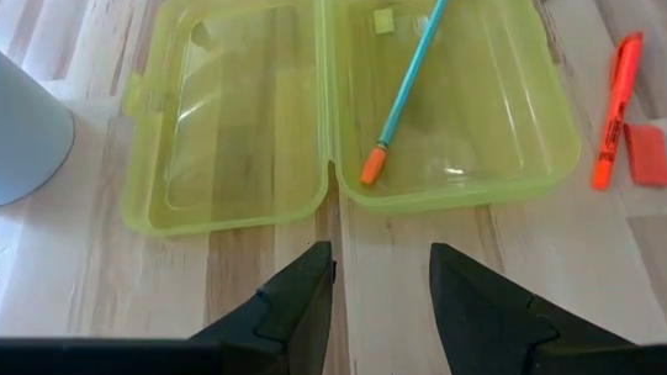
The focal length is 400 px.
Operator: How far does the green pencil sit from the gripper fingertips? Reply in plain English.
Robot: Measured at the fingertips, my distance to the green pencil is 20.9 cm.
Operator: Please say whether the small red block at x=649, y=153 lies to the right of the robot's hand. Reply YES or NO.
Robot: YES
Operator: How far apart are the jaw tips and the small green block at x=384, y=20? Reply in plain English.
Robot: Distance from the claw tips to the small green block at x=384, y=20 is estimated at 27.2 cm.
Operator: Determine the axial distance between the fingertips and the small red block at x=649, y=153. Reply in plain English.
Robot: Along where the gripper points, the separation between its tips and the small red block at x=649, y=153 is 16.0 cm.
